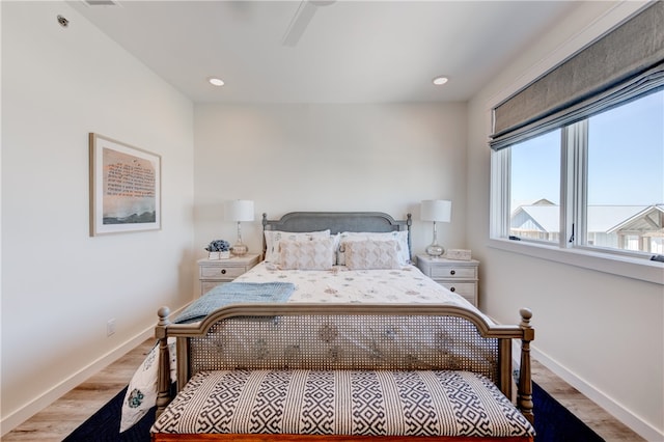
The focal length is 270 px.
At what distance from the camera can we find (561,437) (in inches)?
59.4

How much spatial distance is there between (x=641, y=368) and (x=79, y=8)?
14.0 ft

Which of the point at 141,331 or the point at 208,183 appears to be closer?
the point at 141,331

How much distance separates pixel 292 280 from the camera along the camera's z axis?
234cm

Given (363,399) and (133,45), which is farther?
(133,45)

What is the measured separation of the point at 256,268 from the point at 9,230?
1709 millimetres

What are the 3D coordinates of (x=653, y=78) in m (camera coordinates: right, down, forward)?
(1.65, -0.74, 1.39)

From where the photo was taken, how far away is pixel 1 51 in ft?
5.01

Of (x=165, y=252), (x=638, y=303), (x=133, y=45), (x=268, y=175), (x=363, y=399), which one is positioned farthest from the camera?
(x=268, y=175)

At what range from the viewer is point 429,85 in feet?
9.73

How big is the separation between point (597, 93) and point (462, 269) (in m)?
1.90

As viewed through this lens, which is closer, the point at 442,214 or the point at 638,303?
the point at 638,303

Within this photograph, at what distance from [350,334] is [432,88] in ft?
9.38

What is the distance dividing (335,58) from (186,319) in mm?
2380

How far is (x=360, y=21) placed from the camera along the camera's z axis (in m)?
1.97

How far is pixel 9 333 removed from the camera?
159cm

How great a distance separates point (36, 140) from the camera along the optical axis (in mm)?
1694

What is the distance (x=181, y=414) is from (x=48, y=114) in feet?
6.72

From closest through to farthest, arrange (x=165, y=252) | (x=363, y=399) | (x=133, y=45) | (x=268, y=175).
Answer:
(x=363, y=399) < (x=133, y=45) < (x=165, y=252) < (x=268, y=175)

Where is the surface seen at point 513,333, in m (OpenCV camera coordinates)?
(0.86, 0.54, 1.28)

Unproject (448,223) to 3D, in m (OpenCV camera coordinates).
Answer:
(1.51, 0.03, 3.49)

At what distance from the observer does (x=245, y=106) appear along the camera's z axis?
3.47m

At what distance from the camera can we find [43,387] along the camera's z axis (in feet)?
5.69
